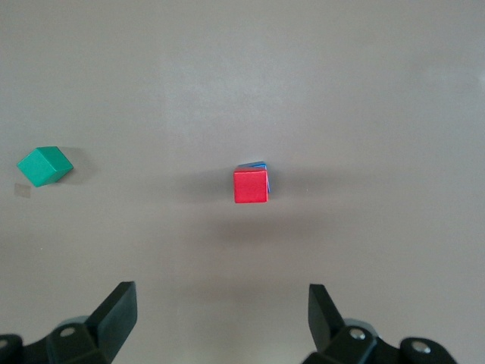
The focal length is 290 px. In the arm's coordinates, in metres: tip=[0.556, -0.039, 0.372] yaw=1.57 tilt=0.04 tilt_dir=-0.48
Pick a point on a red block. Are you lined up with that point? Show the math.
Red block: at (250, 186)
Spot straight below the gripper: (238, 196)
Offset right in the image: about 0.017 m
Offset up in the image: about 0.015 m
Image right, in the arm's axes = (cos(yaw), sin(yaw)) = (cos(1.57), sin(1.57)) = (0.001, 1.000)
Image up, in the arm's axes = (-sin(yaw), cos(yaw)) = (-1.000, 0.001)
Move = offset right * image right + offset up * image up = 0.017 * (0.001, 1.000) + 0.015 * (-1.000, 0.001) = (-0.015, 0.017) m
New position = tip + move = (0.556, -0.039) + (-0.015, 0.017) = (0.541, -0.022) m
Length of the move = sqrt((-0.015)^2 + 0.017^2) = 0.023 m
Lined up (within 0.02 m)? 0.023 >= 0.02, so no
